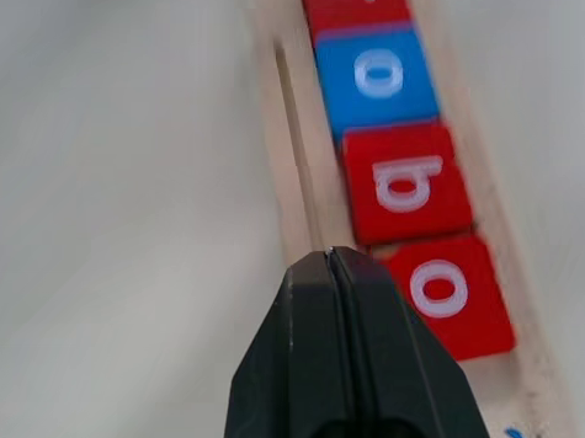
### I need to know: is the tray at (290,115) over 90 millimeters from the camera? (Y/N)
Y

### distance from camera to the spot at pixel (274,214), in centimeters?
About 13.2 centimeters.

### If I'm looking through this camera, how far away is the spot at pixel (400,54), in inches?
That's 5.1 inches.

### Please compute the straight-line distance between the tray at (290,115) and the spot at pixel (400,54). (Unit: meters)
I get 0.034 meters.

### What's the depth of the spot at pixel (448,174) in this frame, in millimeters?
Depth: 115 millimeters.

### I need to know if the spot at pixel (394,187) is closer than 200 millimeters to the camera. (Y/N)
Y

